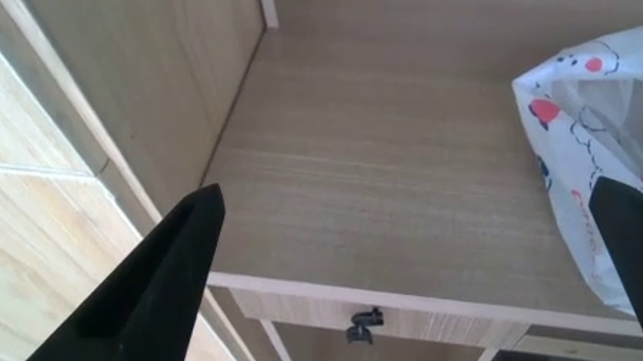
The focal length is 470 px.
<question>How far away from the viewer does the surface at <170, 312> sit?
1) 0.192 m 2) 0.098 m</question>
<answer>2) 0.098 m</answer>
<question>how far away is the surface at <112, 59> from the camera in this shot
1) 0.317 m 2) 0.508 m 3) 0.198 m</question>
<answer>1) 0.317 m</answer>
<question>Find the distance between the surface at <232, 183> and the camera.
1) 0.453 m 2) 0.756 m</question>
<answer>1) 0.453 m</answer>
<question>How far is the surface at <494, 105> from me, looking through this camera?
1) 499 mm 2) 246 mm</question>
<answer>1) 499 mm</answer>
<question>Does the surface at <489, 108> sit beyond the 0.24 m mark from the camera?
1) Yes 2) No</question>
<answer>1) Yes</answer>
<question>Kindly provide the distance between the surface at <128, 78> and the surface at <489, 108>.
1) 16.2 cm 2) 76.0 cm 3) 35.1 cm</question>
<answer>3) 35.1 cm</answer>
